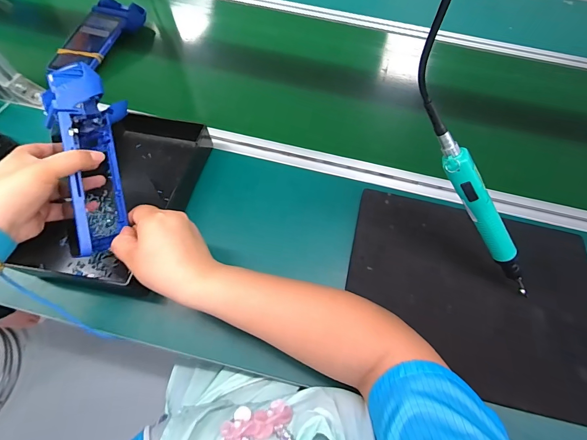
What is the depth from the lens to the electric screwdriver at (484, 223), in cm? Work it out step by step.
Opposite edges: (442, 134), (523, 295)
Physical span across the view ~ 21.5 cm
Apparent span = sqrt((523 - 442)**2 + (295 - 134)**2) = 180 px
Focal length ~ 320 px
Distance = focal length * physical span / apparent span = 320 * 21.5 / 180 = 38.2 cm
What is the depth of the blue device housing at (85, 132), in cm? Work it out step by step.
Opposite edges: (64, 66), (107, 250)
Physical span across the view ~ 23.0 cm
Apparent span = sqrt((107 - 64)**2 + (250 - 66)**2) = 189 px
Distance = focal length * physical span / apparent span = 320 * 23.0 / 189 = 38.9 cm
